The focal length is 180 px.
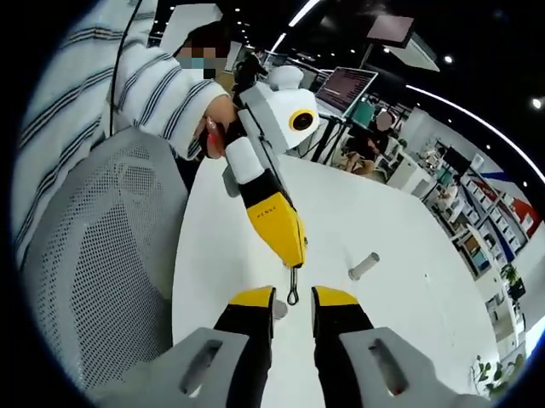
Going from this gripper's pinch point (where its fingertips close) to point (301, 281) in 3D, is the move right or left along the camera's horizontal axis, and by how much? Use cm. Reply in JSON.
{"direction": "right", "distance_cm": 2.4}

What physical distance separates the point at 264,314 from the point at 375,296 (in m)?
0.294

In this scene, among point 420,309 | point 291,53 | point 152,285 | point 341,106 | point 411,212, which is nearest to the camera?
point 152,285

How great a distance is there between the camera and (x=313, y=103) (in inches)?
6.24

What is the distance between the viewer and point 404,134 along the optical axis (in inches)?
168.82

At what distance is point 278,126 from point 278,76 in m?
0.057

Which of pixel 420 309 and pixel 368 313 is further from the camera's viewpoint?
pixel 420 309

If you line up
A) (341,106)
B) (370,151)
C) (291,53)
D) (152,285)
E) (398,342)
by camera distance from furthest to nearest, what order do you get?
(291,53) → (370,151) → (341,106) → (152,285) → (398,342)

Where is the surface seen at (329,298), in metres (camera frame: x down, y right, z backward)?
(0.050, 0.025, -0.090)

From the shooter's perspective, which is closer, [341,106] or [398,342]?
[398,342]

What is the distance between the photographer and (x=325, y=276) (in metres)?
0.284

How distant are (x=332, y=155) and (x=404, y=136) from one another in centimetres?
401.6

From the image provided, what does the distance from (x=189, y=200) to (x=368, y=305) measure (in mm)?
375

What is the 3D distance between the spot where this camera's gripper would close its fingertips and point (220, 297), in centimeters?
12.5

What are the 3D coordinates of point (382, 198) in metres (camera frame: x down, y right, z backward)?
(-0.040, 0.388, -0.633)

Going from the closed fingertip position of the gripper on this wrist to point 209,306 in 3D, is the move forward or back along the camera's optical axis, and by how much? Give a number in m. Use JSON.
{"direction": "forward", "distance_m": 0.062}

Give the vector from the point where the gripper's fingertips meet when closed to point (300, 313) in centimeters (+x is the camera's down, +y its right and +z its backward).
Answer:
(8.4, 1.9, -9.5)

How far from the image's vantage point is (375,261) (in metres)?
0.260

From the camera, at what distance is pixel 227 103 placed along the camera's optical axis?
15.5 centimetres

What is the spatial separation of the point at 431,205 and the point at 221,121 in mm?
4401

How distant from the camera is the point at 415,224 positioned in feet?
1.934

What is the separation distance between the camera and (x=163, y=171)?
0.801 feet

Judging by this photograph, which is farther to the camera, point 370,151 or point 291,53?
point 291,53

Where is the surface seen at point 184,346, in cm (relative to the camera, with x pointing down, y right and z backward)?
(5.2, -3.8, -4.5)

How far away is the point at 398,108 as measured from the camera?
13.719 ft

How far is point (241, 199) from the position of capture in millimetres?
353

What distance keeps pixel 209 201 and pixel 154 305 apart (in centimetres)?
21.1
